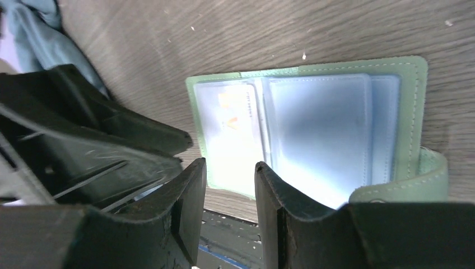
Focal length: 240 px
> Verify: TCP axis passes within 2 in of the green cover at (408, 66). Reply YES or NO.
NO.
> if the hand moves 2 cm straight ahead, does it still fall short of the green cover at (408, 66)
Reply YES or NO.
NO.
